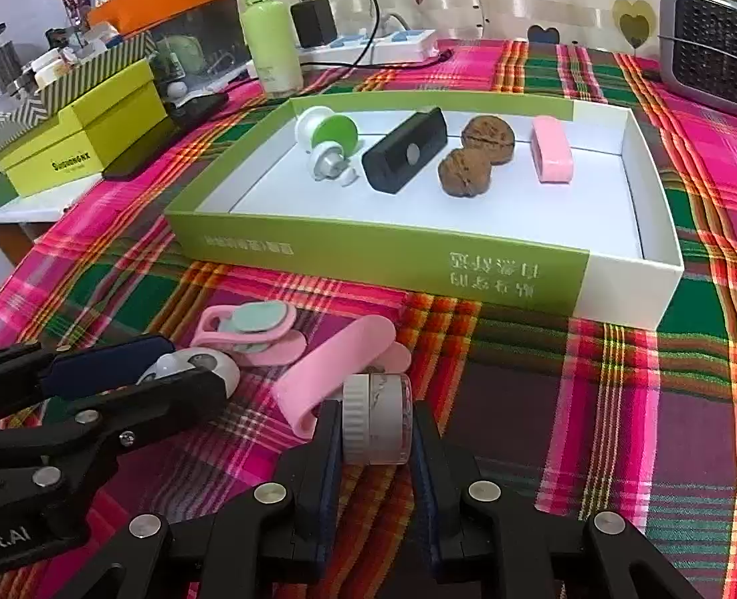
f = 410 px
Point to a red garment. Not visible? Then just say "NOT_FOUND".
NOT_FOUND
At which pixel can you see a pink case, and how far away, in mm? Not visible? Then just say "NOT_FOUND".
(x=330, y=373), 130 mm
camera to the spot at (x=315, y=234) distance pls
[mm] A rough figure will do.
I'd say 168 mm.
